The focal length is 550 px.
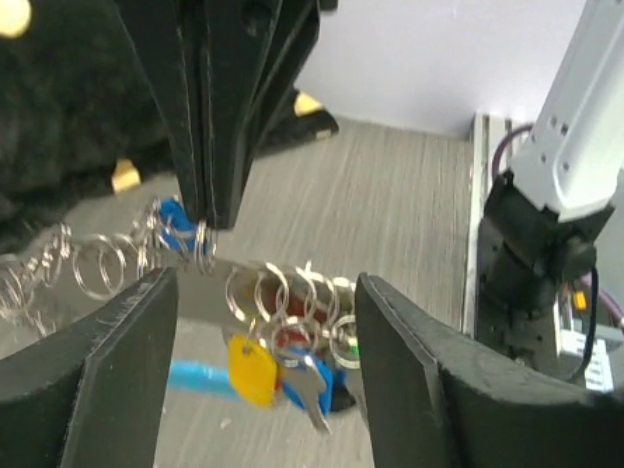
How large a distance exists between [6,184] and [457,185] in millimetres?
491

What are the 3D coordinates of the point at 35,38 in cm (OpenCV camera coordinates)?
(-24.3, -17.2, 46.1)

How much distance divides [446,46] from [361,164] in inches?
7.93

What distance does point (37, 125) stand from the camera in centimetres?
48.2

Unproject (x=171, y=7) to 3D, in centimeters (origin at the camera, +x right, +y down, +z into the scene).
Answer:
(-3.4, -5.4, 12.8)

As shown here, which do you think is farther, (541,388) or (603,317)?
(603,317)

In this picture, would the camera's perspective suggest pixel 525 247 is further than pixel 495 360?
Yes

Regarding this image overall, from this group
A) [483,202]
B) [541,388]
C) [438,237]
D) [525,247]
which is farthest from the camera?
[483,202]

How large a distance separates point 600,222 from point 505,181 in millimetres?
76

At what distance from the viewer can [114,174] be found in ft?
1.959

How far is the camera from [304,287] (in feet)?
0.641

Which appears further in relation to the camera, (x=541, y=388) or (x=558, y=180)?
(x=558, y=180)

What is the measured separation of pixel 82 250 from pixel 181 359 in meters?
0.304

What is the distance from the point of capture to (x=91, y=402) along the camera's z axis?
0.260 ft

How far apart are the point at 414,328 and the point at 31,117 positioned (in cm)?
47.6

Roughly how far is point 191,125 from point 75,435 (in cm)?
10.2

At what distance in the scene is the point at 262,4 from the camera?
12.7cm

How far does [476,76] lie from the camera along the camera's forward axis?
74.2cm

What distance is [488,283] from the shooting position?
0.535 m

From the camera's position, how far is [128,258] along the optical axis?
18.8 cm

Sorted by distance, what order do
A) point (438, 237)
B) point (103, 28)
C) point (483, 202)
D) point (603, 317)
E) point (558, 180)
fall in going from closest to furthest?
point (558, 180) → point (103, 28) → point (603, 317) → point (438, 237) → point (483, 202)

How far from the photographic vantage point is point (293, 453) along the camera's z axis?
1.402 feet

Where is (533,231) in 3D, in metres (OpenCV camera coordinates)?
(0.171, -0.002, 0.439)
